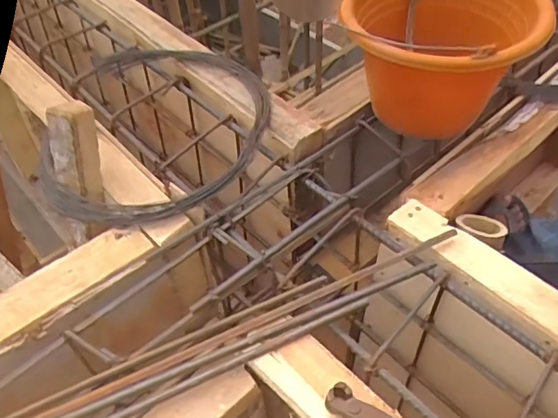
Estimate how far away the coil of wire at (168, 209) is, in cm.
76.5
